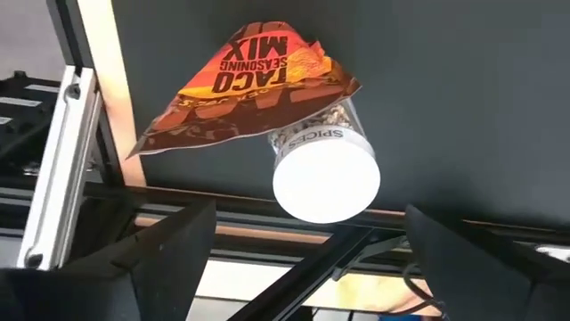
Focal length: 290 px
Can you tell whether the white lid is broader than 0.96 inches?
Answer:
Yes.
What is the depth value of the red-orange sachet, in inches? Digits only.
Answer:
5.3
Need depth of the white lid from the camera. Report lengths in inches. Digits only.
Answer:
5.0
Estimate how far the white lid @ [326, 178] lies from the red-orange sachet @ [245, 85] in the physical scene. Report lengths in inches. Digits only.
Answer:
2.3
